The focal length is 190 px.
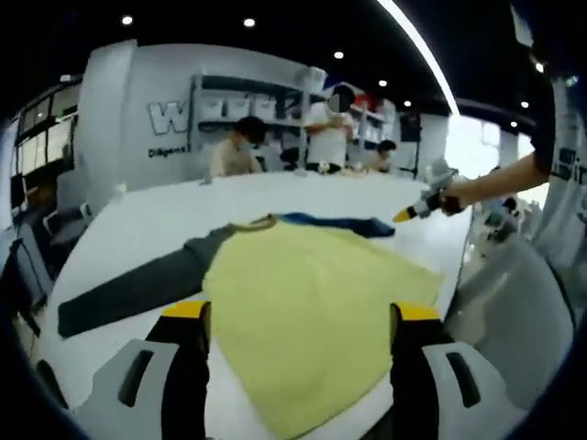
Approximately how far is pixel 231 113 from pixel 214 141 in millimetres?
599

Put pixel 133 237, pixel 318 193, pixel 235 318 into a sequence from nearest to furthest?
pixel 235 318, pixel 133 237, pixel 318 193

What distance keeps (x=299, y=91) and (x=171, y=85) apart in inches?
74.82

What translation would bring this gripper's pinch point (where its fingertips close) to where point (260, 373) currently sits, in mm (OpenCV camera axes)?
(-35, 106, 26)

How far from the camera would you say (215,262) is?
315mm

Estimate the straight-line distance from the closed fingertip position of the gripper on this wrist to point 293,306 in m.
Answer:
0.140

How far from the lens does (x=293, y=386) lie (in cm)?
14.0

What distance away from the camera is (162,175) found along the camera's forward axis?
2127mm

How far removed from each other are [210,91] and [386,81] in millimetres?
3786

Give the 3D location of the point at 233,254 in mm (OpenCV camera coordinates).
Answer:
(-121, 64, 347)

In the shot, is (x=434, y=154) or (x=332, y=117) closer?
(x=332, y=117)

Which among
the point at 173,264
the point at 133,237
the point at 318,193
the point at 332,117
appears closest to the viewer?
the point at 173,264

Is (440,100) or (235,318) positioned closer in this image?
(235,318)

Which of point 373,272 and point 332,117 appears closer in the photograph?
point 373,272

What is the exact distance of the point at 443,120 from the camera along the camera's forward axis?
352.6 cm

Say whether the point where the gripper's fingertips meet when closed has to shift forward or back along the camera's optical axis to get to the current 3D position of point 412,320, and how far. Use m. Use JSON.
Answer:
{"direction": "back", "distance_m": 0.043}

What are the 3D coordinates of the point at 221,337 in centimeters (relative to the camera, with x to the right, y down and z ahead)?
(-9.0, 13.8, 18.6)

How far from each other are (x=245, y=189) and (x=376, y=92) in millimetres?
4811

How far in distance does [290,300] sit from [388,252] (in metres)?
0.252

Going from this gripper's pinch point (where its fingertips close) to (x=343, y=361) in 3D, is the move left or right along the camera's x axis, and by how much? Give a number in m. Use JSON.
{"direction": "right", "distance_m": 0.052}

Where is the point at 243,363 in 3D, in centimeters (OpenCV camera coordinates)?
(-5.8, 15.1, 16.0)

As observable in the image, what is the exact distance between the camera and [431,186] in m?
0.368

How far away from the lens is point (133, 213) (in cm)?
50.1

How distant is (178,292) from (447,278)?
19.17 inches

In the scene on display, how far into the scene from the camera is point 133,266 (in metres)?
0.269

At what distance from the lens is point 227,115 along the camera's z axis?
1.987 meters

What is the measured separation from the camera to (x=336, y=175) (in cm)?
137.0
